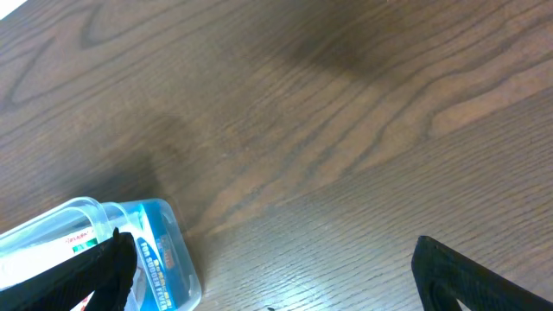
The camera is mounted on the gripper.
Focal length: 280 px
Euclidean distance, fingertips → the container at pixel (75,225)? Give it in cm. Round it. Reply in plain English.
Measured at the fingertips, my distance to the container at pixel (75,225) is 20 cm.
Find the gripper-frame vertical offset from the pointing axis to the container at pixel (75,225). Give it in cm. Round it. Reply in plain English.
In the tool frame, the vertical correction needed to align with the container at pixel (75,225) is 7 cm down.
